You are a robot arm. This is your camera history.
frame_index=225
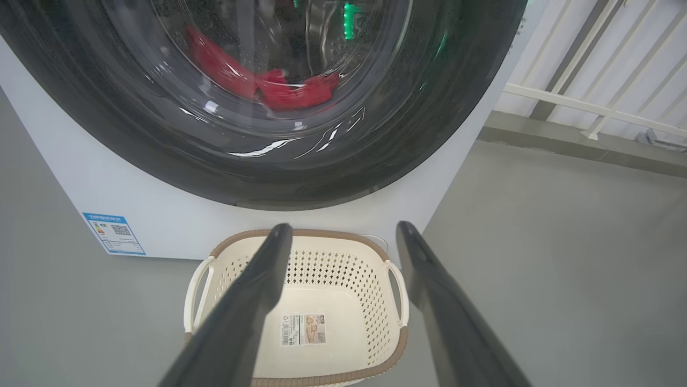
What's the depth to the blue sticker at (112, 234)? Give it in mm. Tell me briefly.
Close to 441 millimetres.
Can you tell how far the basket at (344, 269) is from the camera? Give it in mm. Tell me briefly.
Around 504 millimetres.
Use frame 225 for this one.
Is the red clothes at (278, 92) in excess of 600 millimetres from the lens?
no
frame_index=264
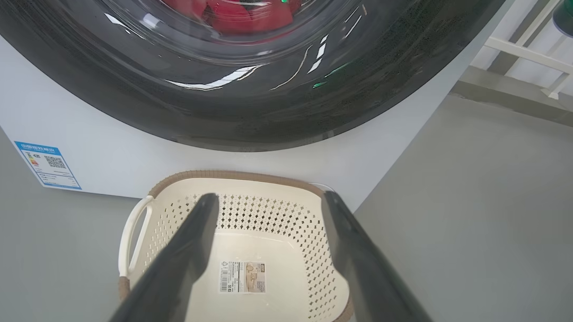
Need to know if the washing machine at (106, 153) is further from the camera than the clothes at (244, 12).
yes
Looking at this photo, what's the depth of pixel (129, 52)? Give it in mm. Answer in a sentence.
I'd say 256 millimetres.
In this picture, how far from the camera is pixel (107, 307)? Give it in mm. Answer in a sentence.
I'd estimate 354 millimetres.
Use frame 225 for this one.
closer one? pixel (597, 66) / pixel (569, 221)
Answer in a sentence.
Pixel (569, 221) is closer.
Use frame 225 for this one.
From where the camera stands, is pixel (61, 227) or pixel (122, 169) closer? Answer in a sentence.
Pixel (122, 169) is closer to the camera.
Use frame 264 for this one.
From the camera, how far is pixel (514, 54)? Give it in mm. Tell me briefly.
About 1154 millimetres from the camera.
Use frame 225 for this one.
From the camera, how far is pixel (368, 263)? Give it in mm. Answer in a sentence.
Its depth is about 470 millimetres.
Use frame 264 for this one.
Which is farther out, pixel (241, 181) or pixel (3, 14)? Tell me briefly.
pixel (241, 181)
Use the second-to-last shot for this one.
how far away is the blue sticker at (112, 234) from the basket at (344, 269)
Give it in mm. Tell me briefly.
About 416 millimetres apart.
